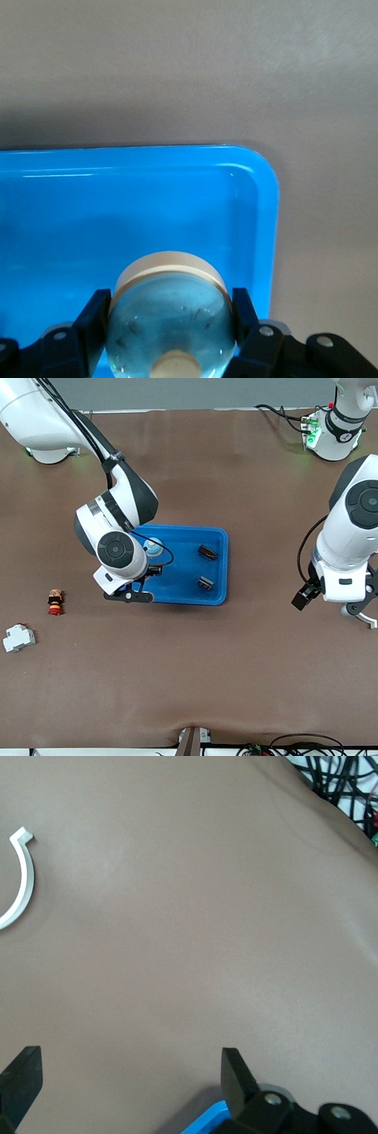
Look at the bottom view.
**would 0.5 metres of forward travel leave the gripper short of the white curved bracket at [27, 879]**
Nope.

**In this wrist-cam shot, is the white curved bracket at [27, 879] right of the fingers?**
Nope.

